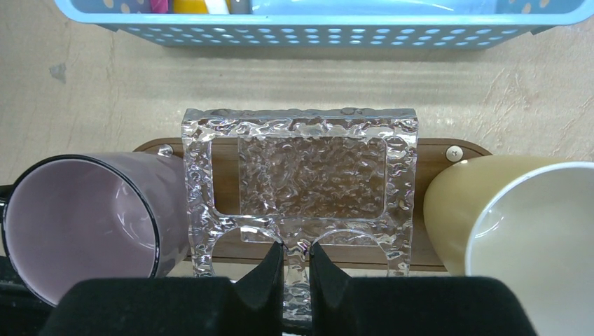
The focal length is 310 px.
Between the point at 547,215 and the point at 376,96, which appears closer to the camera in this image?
the point at 547,215

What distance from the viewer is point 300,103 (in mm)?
250

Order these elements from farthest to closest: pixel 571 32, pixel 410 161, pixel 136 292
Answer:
pixel 571 32 → pixel 410 161 → pixel 136 292

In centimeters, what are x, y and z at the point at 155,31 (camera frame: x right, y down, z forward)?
(-9.9, -9.5, 20.3)

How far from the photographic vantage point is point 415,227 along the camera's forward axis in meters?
0.230

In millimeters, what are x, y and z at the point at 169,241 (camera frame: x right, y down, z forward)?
(-72, 38, 165)

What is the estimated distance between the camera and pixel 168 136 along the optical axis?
0.265m

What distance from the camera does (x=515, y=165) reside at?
5.17 inches

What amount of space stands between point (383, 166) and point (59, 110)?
0.297 m

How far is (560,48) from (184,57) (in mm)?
295

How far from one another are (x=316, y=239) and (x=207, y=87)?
0.585 ft

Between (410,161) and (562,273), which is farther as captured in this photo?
(562,273)

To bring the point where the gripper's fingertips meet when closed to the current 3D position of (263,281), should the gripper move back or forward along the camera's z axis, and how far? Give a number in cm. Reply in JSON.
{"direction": "back", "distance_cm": 5.7}

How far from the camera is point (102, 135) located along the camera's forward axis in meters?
0.271

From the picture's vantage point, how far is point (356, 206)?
132mm

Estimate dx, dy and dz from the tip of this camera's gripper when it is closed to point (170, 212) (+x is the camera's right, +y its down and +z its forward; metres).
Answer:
(-0.071, -0.013, 0.022)

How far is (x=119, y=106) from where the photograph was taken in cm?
26.6

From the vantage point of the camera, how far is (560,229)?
16.0 centimetres

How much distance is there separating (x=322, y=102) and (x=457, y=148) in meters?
0.108

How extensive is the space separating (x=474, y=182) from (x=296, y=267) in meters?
0.093

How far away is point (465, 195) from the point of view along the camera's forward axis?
0.463ft

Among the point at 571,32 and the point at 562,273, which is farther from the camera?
the point at 571,32

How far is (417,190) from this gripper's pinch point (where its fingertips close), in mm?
119

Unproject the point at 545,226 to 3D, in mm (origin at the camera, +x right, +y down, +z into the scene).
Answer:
(138, 31, 171)

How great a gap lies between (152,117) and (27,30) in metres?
0.135

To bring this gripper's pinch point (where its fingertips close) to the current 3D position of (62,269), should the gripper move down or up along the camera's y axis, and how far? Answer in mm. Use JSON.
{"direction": "down", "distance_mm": 22}

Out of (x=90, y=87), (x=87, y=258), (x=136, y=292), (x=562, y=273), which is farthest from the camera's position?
(x=90, y=87)
